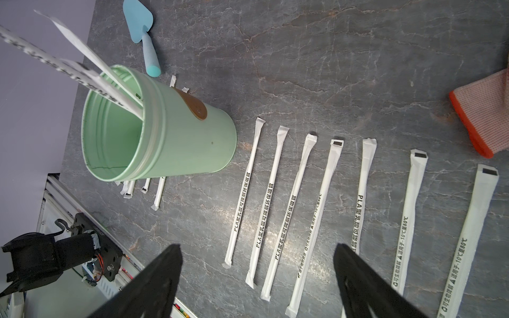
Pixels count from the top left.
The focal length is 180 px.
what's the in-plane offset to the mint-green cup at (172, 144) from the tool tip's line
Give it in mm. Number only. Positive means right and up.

[-86, +16]

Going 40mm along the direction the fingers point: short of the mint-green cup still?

yes

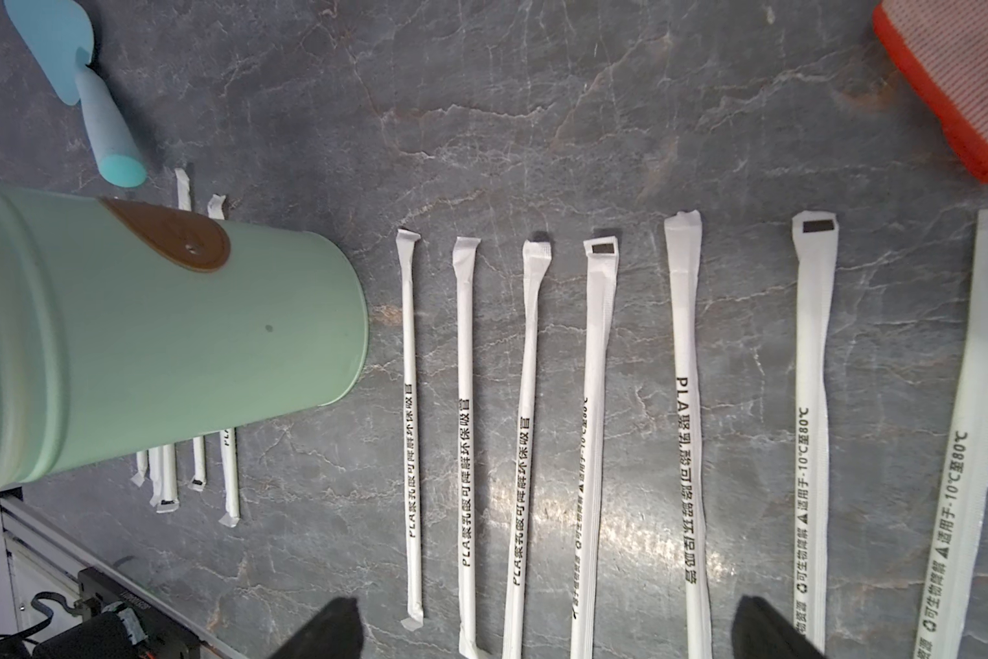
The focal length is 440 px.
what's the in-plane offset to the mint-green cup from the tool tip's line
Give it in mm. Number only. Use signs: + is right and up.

[-159, +27]

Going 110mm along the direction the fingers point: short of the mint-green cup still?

no

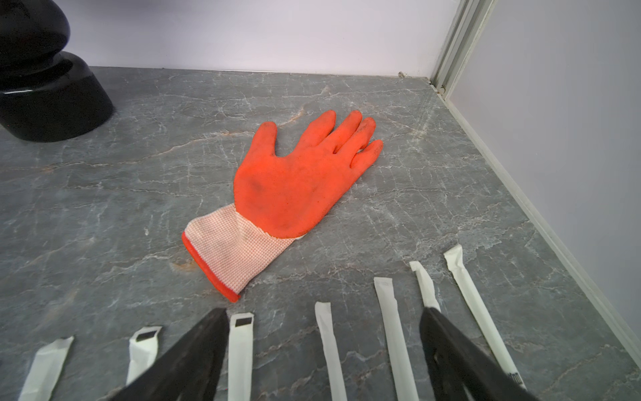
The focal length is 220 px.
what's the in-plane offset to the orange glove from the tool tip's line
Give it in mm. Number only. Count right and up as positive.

[-32, +2]

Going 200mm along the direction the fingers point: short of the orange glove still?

no

